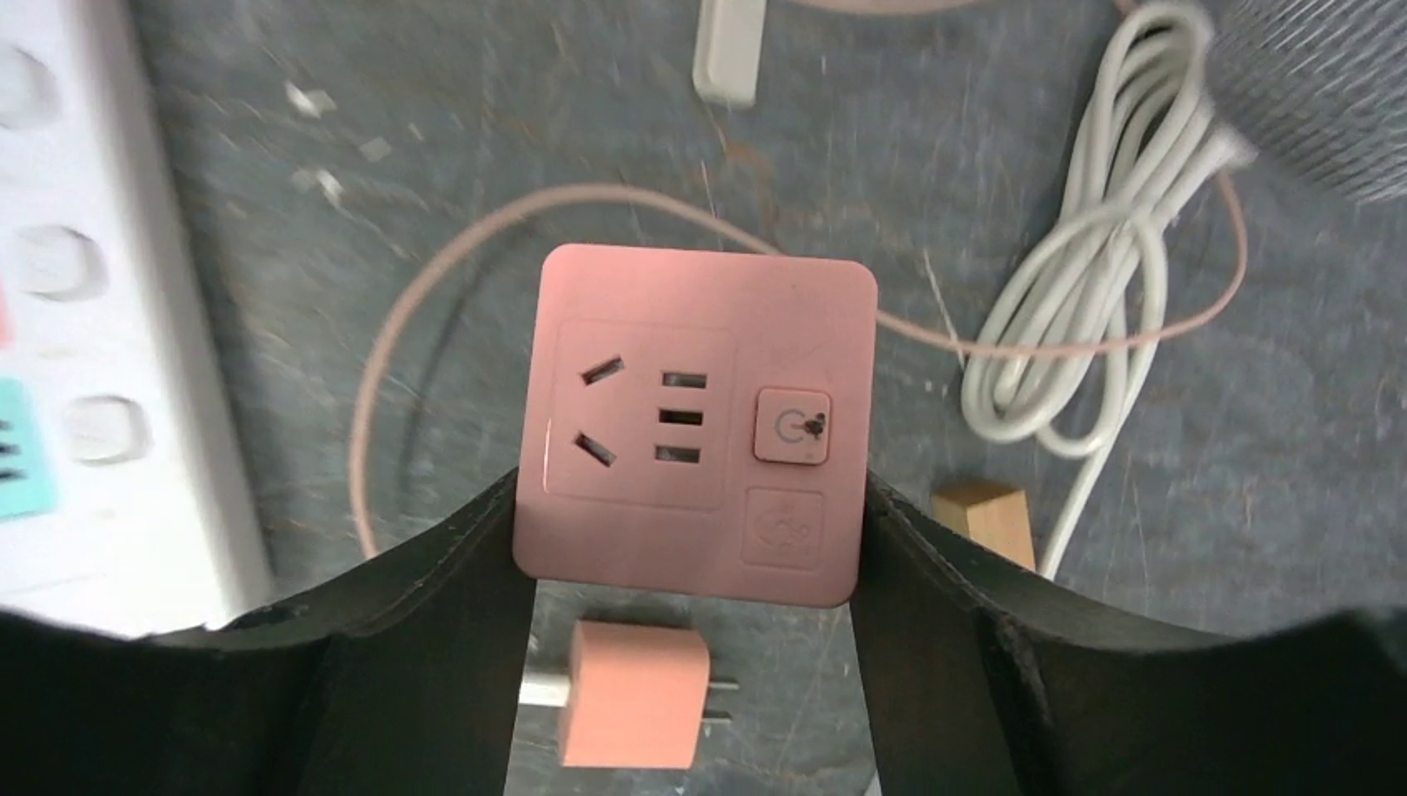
The real-world width of the plug at (696, 418) is close to 0.058 m.
The depth at the white power strip at (130, 529) is 0.182 m.
Along the camera's viewing axis, the orange socket block at (632, 713) is 0.224 m out.
